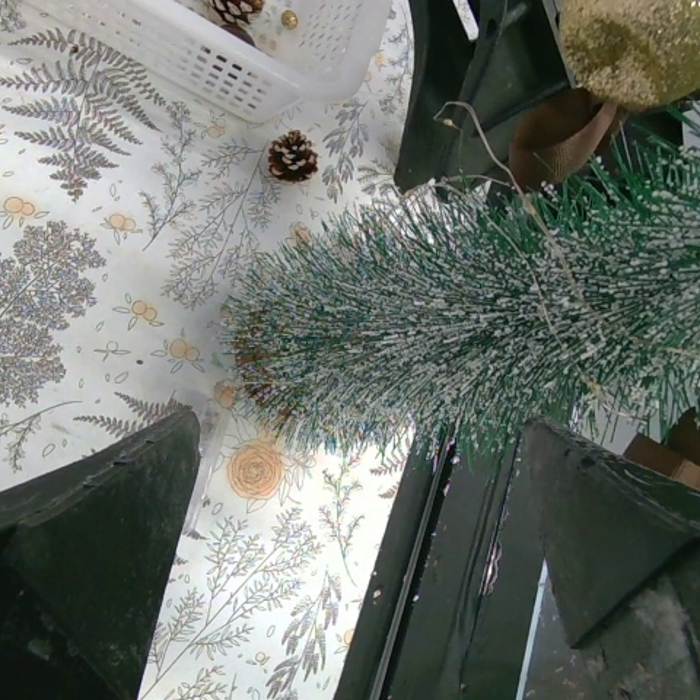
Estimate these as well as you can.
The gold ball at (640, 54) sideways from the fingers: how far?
right 5.9 centimeters
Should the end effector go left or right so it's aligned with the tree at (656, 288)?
right
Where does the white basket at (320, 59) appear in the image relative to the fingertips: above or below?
above
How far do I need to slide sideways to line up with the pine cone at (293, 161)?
left 5.3 centimeters
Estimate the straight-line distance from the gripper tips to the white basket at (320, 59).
35.4 centimeters
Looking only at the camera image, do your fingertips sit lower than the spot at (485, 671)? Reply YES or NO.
NO
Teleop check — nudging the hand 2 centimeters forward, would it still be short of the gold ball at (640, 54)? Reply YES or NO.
YES
